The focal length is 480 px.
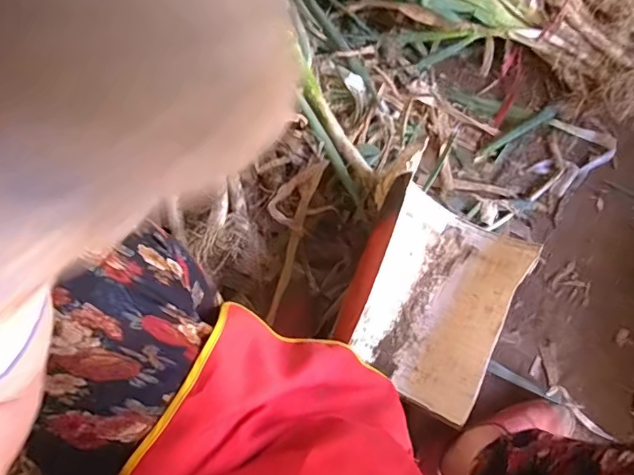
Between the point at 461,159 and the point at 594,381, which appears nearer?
the point at 594,381

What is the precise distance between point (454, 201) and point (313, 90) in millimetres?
321

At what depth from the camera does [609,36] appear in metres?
0.834

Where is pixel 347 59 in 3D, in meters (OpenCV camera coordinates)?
(0.057, -0.329, 0.890)

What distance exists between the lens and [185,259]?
0.455 metres

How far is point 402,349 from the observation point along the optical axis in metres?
0.797

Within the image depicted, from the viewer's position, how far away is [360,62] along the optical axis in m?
0.900

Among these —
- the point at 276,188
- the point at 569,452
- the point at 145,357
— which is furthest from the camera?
the point at 276,188

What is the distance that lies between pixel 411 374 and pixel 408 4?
0.678m

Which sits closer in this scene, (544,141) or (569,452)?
(569,452)

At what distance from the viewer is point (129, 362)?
1.248 feet

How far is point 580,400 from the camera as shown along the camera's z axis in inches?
30.58

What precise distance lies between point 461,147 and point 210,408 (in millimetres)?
710

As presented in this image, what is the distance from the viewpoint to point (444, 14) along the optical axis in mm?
880

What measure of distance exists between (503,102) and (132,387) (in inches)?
33.78

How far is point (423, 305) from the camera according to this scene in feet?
2.669

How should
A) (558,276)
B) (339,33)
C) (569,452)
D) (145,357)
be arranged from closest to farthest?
(145,357)
(569,452)
(558,276)
(339,33)

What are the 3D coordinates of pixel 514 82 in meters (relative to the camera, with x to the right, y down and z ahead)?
(0.392, -0.307, 0.953)

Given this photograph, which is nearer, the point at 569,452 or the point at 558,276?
the point at 569,452

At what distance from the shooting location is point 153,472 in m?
0.380

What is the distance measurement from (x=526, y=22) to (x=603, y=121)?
239mm

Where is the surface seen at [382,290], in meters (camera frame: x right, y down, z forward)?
(0.107, 0.087, 0.788)

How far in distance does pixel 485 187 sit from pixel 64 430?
2.513ft
